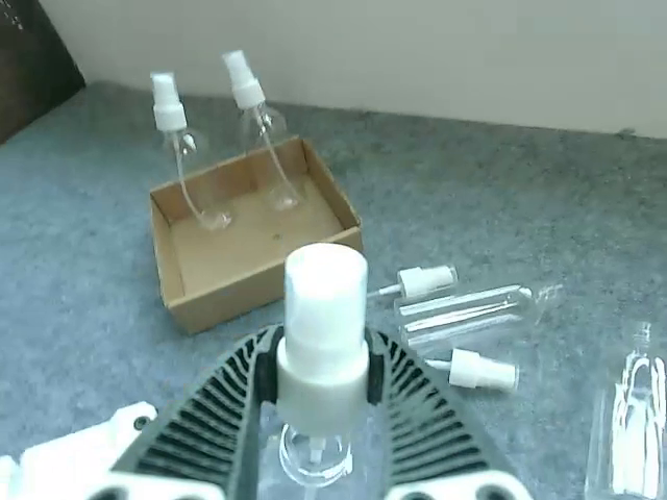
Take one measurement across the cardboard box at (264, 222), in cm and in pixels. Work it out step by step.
True span ≈ 15.7 cm
Endpoints: (158, 268), (340, 191)
Span in the image = √((340 - 158)² + (268 - 191)²) = 198 px
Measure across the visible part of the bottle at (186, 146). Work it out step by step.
True span ≈ 14.3 cm
Endpoints: (158, 73), (218, 229)
Span in the image = √((218 - 158)² + (229 - 73)²) = 167 px
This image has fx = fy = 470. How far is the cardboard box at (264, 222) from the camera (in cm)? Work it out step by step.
Distance from the camera = focal length · true span / span in the image = 470 · 15.7 / 198 = 37.3 cm
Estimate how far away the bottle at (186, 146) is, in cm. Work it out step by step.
Distance from the camera = focal length · true span / span in the image = 470 · 14.3 / 167 = 40.2 cm
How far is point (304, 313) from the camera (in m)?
0.110
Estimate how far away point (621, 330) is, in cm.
30.8
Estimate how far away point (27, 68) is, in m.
0.655
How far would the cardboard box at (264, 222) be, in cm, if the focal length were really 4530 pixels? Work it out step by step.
Distance from the camera = focal length · true span / span in the image = 4530 · 15.7 / 198 = 359.2 cm
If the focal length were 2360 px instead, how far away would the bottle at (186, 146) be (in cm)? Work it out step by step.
Distance from the camera = focal length · true span / span in the image = 2360 · 14.3 / 167 = 202.1 cm
